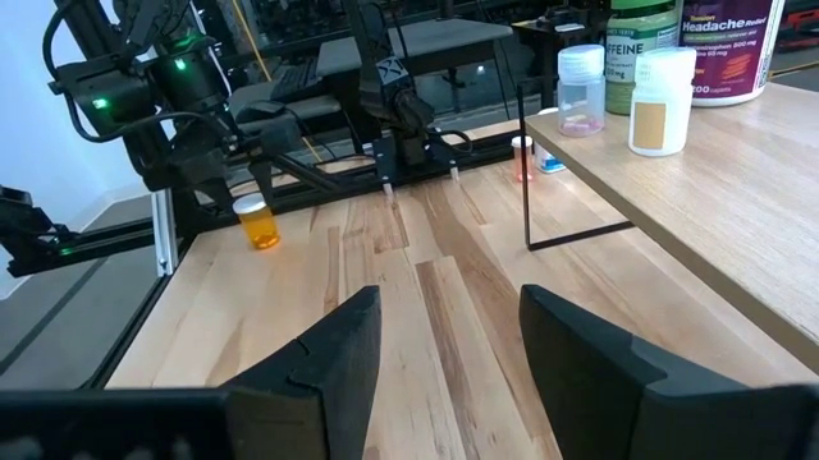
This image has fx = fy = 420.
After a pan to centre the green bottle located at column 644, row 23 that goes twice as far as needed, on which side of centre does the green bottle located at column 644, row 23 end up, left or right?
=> Left.
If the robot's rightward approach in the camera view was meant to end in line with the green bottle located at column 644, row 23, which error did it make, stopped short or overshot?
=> Stopped short.
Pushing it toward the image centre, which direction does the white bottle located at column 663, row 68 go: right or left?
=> Left.
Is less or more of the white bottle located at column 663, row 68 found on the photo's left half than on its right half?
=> Less.
